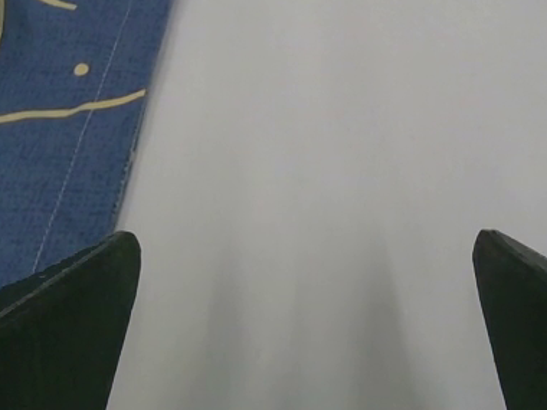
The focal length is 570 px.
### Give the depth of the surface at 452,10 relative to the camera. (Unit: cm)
About 28.5 centimeters from the camera.

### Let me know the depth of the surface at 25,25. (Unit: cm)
The camera is 27.5 centimeters from the surface at 25,25.

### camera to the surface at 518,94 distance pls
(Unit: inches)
It's roughly 10.2 inches from the lens.

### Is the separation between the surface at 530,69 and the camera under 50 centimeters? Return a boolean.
True

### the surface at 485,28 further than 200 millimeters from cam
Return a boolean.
True

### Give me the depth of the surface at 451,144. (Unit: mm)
Its depth is about 247 millimeters.

